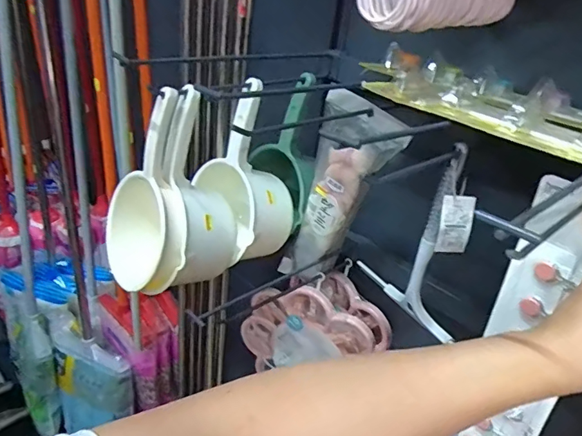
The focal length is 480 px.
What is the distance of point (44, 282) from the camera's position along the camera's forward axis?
133.9 centimetres

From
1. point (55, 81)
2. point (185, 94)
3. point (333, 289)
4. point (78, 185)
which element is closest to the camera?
point (185, 94)

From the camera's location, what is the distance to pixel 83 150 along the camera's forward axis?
4.550 ft

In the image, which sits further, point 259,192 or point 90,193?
point 90,193

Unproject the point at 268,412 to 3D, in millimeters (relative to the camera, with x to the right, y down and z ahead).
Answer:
(-15, 125, 306)

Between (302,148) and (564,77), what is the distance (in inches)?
15.10

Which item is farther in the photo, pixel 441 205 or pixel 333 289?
pixel 333 289

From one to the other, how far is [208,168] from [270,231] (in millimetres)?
137

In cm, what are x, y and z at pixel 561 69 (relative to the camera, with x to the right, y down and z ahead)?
(32.2, -17.8, 57.2)

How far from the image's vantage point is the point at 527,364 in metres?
0.323

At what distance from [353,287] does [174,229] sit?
0.362m

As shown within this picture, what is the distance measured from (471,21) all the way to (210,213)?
391 millimetres

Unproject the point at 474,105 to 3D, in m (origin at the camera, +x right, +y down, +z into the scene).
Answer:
(0.188, -0.116, 0.492)

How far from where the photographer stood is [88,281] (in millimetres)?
1438

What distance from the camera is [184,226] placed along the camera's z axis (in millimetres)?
616

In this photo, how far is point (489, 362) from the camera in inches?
12.84

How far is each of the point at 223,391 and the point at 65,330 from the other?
1076 millimetres

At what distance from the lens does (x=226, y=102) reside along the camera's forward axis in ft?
2.331

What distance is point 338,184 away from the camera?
0.666 m

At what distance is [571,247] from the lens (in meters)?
0.451

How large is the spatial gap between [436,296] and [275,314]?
304mm

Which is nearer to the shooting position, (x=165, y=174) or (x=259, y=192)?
(x=165, y=174)

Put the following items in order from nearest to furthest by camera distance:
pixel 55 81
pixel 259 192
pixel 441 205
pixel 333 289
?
pixel 441 205 < pixel 259 192 < pixel 333 289 < pixel 55 81
